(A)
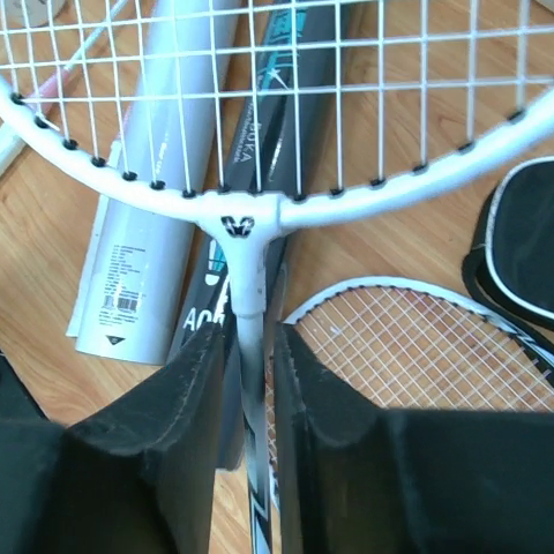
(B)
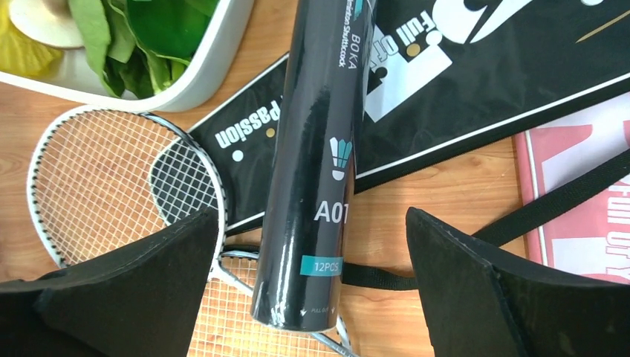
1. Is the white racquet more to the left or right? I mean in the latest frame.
left
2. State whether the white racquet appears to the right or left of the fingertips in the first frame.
right
